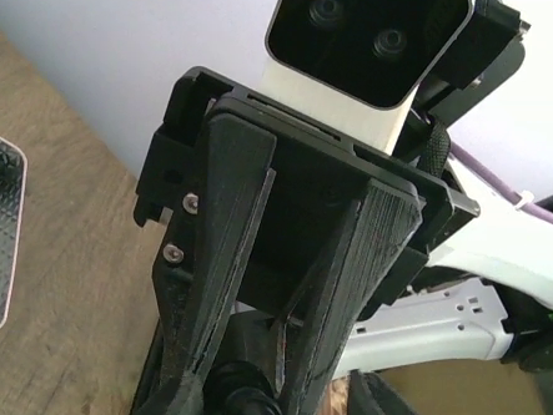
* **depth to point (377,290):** 7.3 in
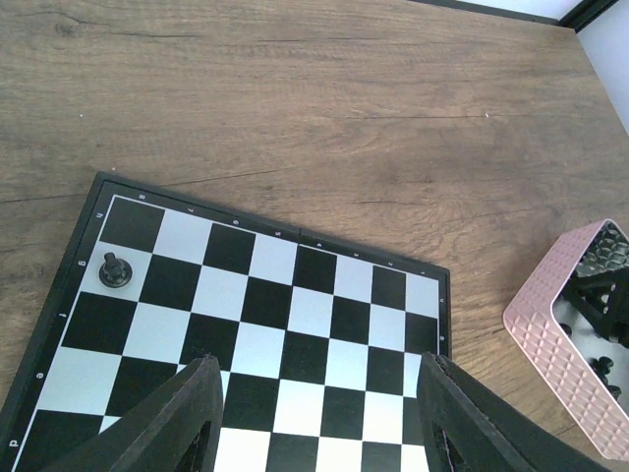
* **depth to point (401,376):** 11.2 in
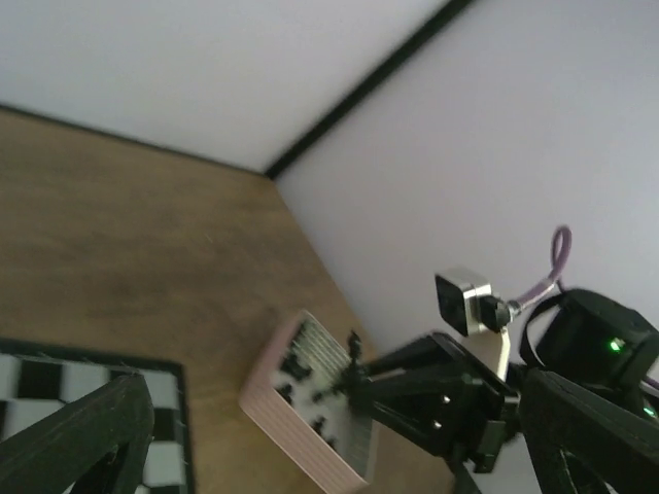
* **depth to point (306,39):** 25.9 in
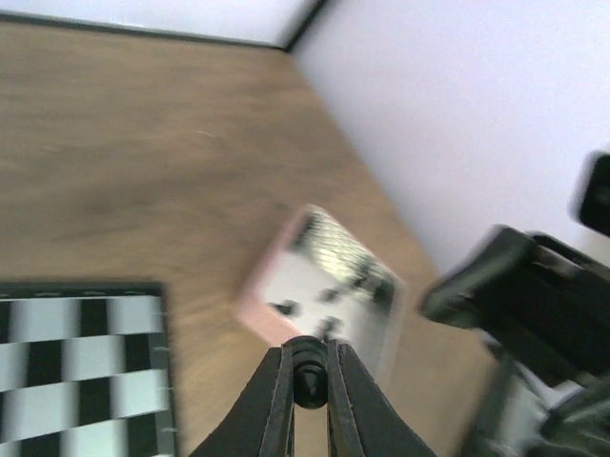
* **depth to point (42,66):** 15.6 in
